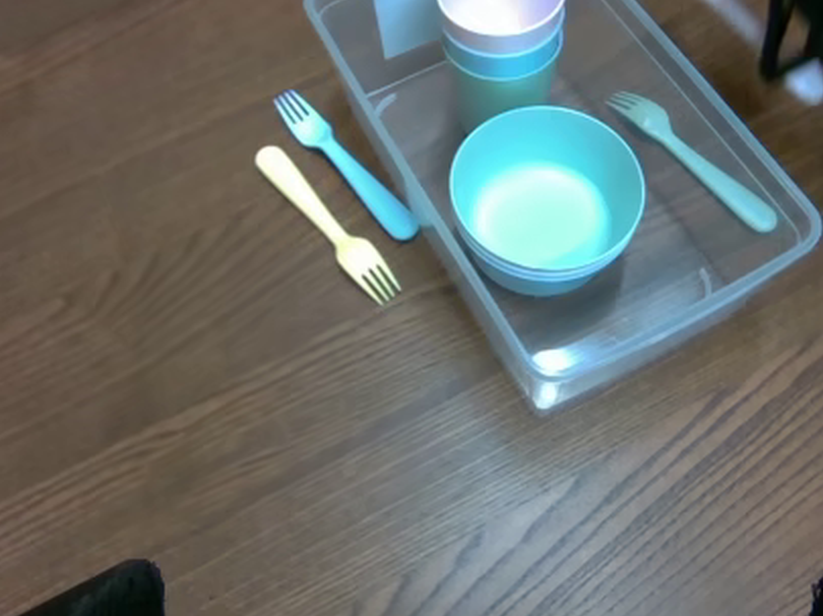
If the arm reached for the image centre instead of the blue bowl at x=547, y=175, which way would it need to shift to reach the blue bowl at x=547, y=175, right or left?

right

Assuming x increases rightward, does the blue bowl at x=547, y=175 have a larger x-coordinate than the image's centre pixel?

yes

